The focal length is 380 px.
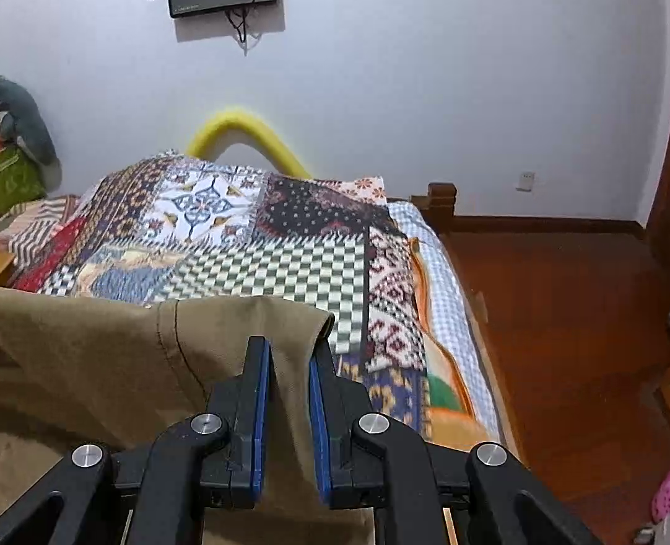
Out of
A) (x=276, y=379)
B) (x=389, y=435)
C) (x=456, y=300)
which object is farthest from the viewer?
(x=456, y=300)

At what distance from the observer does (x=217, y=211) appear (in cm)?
64.3

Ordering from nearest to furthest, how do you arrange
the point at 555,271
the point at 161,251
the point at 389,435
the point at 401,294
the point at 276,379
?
the point at 389,435
the point at 276,379
the point at 401,294
the point at 161,251
the point at 555,271

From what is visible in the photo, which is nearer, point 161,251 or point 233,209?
point 161,251

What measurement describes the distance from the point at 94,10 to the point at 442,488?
174.2 cm

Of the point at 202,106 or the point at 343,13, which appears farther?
the point at 202,106

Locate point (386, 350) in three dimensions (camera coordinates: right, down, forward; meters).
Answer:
(0.055, 0.081, 0.393)

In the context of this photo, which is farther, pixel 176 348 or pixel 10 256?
pixel 10 256

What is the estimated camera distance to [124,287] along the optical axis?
458 millimetres

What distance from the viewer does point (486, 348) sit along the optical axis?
2.029 feet

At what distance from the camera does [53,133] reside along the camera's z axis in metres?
1.316

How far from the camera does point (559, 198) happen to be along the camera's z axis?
160.5 centimetres

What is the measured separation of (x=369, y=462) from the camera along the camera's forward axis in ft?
0.238

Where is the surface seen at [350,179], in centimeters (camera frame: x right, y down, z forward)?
(6.7, -38.0, 154.4)

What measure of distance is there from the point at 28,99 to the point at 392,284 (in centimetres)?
171.3

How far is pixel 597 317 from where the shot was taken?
1.234m

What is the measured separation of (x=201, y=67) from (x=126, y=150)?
50.1 centimetres

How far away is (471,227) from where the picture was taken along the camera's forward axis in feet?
5.516

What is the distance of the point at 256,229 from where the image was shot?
0.602 metres

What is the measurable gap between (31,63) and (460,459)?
195.4 cm

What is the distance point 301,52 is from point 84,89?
3.066 feet

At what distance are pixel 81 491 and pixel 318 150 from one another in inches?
59.41

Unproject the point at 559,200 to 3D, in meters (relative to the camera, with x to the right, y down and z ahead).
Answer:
(1.107, -0.331, 1.613)
